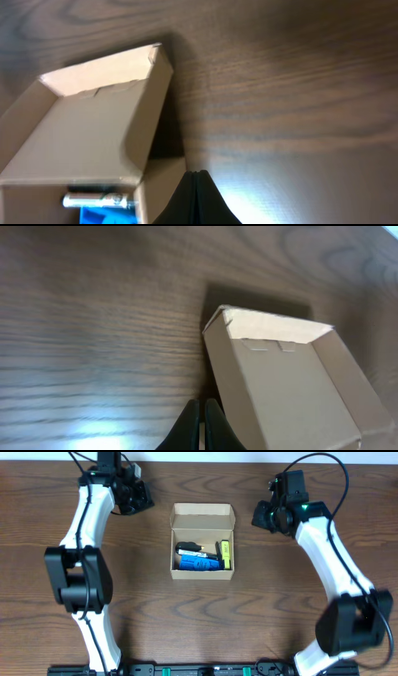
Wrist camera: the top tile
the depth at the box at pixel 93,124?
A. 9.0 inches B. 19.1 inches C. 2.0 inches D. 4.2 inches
A
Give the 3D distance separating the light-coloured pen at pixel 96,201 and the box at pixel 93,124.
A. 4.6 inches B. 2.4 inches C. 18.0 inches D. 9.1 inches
A
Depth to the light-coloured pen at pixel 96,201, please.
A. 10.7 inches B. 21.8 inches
A
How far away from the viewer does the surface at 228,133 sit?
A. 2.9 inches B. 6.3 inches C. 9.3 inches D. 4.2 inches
C
